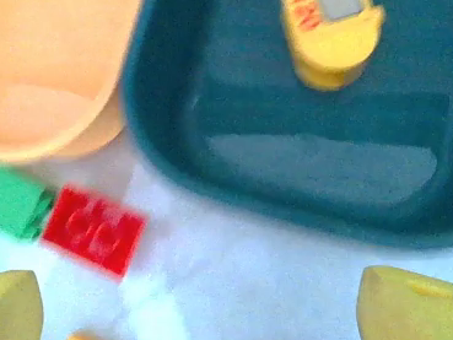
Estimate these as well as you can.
If the green brick at [6, 200] were moved halfway toward the red brick at [92, 232], would it then be right of the red brick at [92, 232] in the camera's view?
a: yes
b: no
Answer: b
Would a small rightward shift of the gripper, as seen by the wrist camera, take it away from or toward the green brick at [6, 200]?
a: away from
b: toward
Answer: a
Which half, top or bottom, does the red brick at [92, 232] occupy after the frame is given a three-quarter turn clockwise?
a: bottom
b: top
Answer: a
